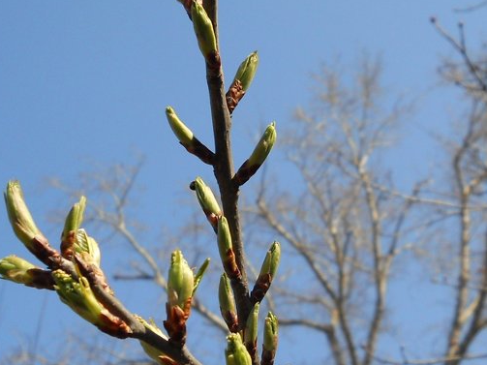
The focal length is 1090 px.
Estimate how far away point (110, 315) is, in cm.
21.7
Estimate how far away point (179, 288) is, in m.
0.229
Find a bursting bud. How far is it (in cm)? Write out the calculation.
Pixel: (178, 298)
Endpoints: (176, 345), (180, 251)
Size in pixels = sqrt((180 - 176)^2 + (345 - 251)^2) = 94 px
Physical size ≈ 2.0 cm
Depth = focal length * physical size / size in pixels = 1090 * 2.0 / 94 = 23.2 cm
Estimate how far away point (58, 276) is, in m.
0.218
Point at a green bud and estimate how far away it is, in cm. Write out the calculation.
Pixel: (87, 304)
Endpoints: (52, 272), (126, 337)
Size in pixels = sqrt((126 - 52)^2 + (337 - 272)^2) = 98 px
Physical size ≈ 1.9 cm
Depth = focal length * physical size / size in pixels = 1090 * 1.9 / 98 = 21.1 cm
